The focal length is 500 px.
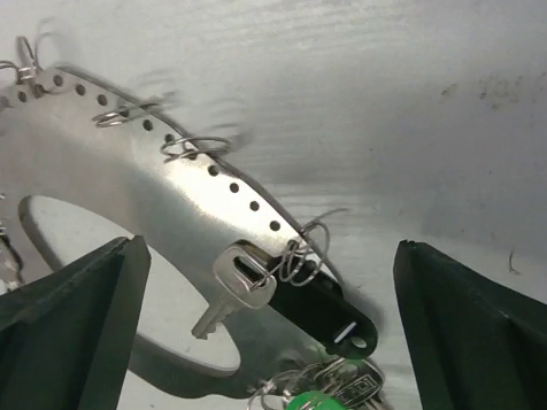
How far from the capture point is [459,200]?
15.2cm

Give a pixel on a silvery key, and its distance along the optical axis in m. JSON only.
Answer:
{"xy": [238, 281], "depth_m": 0.192}

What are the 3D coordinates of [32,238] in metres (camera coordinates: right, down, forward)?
(-0.107, 0.015, 0.223)

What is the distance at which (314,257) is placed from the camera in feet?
0.579

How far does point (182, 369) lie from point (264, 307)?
59 millimetres

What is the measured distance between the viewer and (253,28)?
0.152 m

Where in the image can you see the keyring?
(193, 151)

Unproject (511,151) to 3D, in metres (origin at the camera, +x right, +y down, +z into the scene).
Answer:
(0.068, -0.016, 0.141)

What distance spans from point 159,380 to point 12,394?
164 millimetres

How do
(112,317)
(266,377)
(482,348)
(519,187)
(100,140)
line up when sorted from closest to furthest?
1. (482,348)
2. (112,317)
3. (519,187)
4. (100,140)
5. (266,377)

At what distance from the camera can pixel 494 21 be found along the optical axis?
12.9cm

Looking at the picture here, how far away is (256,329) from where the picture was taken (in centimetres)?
20.0

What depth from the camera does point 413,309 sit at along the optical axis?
0.135 m

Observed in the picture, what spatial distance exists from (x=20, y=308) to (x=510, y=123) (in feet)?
0.423

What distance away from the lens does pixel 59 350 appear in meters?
0.094

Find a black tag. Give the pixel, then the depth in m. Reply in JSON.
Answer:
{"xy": [315, 314], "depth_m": 0.182}

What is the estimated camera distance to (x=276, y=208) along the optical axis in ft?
0.574

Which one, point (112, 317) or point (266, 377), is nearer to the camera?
point (112, 317)

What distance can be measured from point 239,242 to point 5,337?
113 millimetres

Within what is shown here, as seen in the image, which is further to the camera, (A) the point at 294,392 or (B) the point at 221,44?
(A) the point at 294,392
